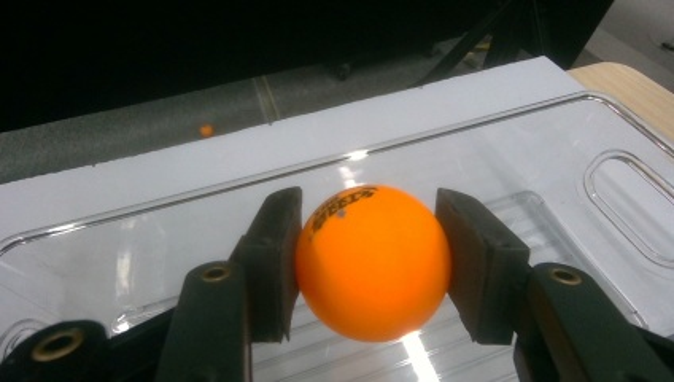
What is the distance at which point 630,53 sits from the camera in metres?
1.50

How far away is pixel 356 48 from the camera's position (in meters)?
1.24

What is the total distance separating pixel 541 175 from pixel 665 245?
0.08 meters

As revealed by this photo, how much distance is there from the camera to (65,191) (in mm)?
225

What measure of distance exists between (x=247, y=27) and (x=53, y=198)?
97.1 centimetres

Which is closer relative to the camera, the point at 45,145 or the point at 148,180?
the point at 148,180

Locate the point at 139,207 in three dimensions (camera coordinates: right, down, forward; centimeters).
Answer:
(-7.3, 0.6, 12.7)

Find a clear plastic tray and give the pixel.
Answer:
(557, 152)

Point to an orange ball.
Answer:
(371,261)

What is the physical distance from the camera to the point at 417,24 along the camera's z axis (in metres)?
1.22

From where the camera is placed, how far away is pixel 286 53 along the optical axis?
1168mm

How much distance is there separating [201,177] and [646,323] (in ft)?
0.85

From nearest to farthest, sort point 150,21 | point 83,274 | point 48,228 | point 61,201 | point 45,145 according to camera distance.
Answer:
point 48,228, point 83,274, point 61,201, point 150,21, point 45,145

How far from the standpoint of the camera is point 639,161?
152 mm

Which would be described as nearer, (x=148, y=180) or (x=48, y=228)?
(x=48, y=228)

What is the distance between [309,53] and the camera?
3.916 feet

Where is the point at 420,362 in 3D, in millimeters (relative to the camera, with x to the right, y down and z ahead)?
(39, 79, 159)

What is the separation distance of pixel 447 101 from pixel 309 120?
11.0 centimetres

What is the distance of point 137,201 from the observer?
0.22m
